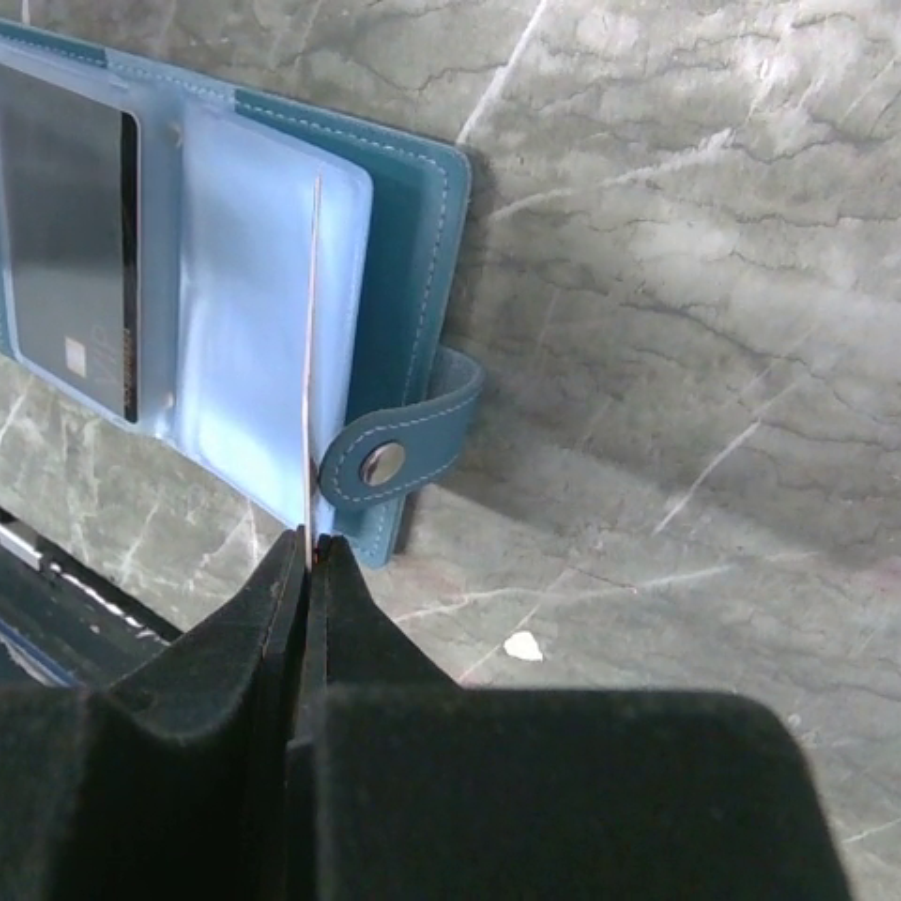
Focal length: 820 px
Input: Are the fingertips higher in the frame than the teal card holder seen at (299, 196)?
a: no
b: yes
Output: a
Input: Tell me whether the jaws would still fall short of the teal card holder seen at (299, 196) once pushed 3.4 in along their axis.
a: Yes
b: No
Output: b
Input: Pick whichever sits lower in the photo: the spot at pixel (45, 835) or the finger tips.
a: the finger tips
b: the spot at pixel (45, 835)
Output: b
